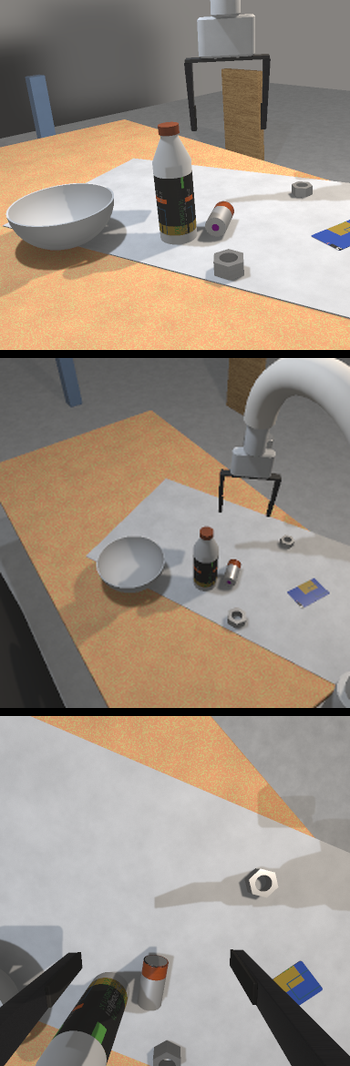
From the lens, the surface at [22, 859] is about 27 cm away.
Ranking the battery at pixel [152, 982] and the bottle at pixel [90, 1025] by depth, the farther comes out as the battery.
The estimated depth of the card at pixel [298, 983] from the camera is 30 cm.
